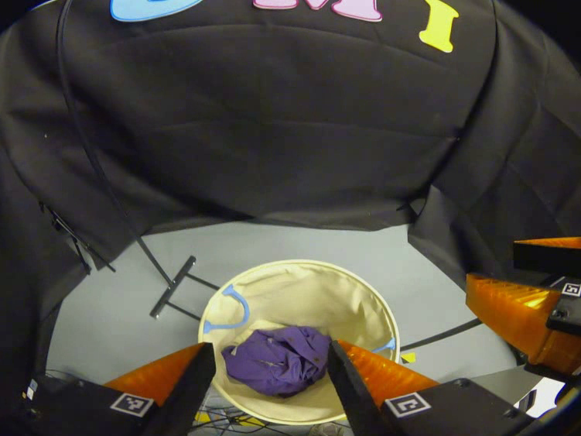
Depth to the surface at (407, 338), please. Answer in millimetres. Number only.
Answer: 843
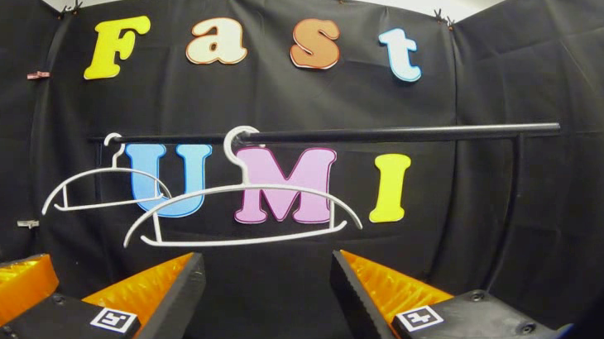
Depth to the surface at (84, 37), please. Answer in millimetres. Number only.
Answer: 692
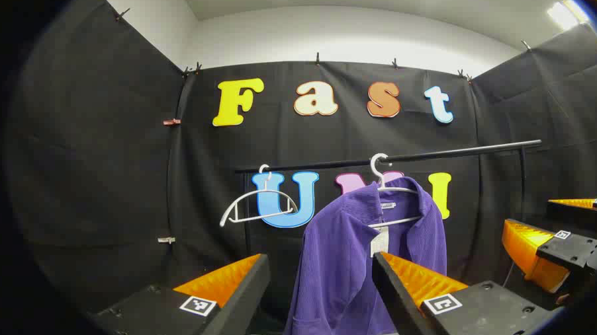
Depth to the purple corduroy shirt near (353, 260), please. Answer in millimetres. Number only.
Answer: 415
